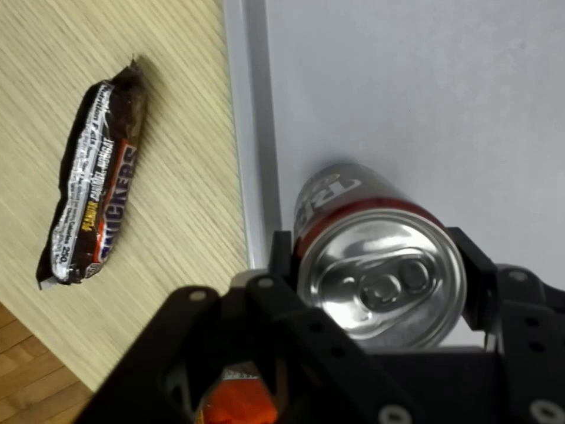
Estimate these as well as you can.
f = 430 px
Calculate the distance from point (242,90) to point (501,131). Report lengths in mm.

Approximately 143 mm.

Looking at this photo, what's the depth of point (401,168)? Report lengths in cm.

Approximately 24.4 cm.

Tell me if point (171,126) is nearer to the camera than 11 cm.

No.

